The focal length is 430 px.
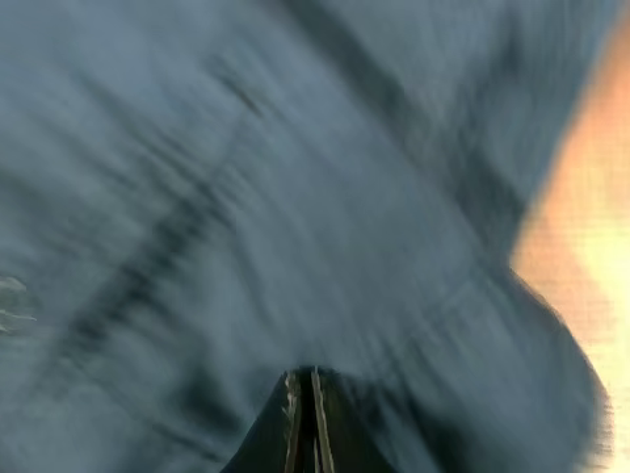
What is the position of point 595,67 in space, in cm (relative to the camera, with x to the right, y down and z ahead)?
(7.9, -4.7, 11.8)

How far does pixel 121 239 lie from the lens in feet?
0.437

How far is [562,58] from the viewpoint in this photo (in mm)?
117

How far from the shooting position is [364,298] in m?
0.121

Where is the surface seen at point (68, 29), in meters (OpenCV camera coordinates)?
(-0.080, -0.067, 0.137)

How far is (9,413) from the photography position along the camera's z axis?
137 mm

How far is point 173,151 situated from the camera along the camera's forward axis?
13.1 cm

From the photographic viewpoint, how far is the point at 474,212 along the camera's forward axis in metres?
0.119

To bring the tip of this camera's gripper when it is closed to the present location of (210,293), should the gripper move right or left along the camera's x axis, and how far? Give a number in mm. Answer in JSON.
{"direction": "left", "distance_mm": 31}

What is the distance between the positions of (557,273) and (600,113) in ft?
0.153

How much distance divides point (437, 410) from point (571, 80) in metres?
0.100

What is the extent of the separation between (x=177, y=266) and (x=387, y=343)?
6.7 centimetres

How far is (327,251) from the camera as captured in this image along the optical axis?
12.2 centimetres

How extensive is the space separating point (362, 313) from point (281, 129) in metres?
0.058

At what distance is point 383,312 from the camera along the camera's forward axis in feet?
0.396

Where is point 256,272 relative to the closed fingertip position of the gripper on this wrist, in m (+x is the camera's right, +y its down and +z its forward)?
(-0.017, -0.024, 0.031)

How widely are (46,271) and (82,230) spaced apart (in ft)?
0.059

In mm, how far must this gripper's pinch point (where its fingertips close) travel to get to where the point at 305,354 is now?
27

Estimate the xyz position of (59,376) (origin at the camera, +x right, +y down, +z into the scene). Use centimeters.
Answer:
(-8.1, 4.5, 13.5)

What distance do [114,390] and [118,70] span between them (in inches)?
3.96

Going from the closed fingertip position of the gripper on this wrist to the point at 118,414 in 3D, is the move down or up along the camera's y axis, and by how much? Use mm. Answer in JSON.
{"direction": "down", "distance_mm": 21}

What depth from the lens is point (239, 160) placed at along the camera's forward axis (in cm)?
12.7
